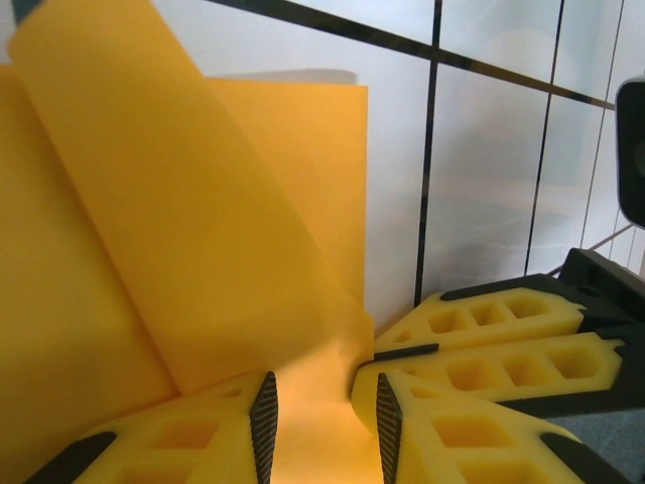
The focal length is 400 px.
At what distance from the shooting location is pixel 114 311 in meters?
0.068

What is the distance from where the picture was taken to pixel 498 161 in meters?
0.159

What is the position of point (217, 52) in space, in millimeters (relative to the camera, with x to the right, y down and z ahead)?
(-19, -35, 72)

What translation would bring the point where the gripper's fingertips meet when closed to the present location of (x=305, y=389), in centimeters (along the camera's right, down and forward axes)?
(-0.5, 0.3, 0.9)

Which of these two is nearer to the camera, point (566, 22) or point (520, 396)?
point (520, 396)

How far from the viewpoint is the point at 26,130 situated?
2.17 inches

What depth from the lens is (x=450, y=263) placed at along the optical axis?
5.82 inches

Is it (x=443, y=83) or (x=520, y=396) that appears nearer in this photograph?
(x=520, y=396)

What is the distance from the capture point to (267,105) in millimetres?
81

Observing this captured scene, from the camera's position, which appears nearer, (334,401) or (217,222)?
(217,222)

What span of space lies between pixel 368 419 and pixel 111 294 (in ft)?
0.250

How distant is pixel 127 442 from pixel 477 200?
0.138 meters

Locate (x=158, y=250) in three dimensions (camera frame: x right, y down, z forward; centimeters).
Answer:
(-2.9, 0.1, 7.0)

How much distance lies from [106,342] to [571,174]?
0.819 ft

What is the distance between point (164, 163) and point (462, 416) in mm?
68

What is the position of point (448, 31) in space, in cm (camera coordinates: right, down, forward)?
(3.9, -6.5, 12.0)

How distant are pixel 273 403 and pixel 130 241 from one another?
48 mm

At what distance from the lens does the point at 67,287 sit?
0.204 ft

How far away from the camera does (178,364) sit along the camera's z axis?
7.9cm

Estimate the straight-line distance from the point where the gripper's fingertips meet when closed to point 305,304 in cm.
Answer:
2.1

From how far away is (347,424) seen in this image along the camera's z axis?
0.381 ft

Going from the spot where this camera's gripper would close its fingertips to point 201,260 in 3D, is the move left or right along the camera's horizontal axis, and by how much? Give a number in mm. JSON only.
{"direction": "left", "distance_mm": 24}

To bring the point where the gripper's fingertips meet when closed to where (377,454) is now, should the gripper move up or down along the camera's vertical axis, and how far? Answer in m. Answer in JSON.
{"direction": "down", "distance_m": 0.034}

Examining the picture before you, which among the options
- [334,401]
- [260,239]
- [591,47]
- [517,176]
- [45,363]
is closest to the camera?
[45,363]

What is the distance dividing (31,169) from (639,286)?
0.510ft

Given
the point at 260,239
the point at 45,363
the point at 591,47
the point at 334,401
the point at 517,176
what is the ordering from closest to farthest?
the point at 45,363, the point at 260,239, the point at 334,401, the point at 517,176, the point at 591,47

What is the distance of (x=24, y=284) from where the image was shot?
0.058 meters
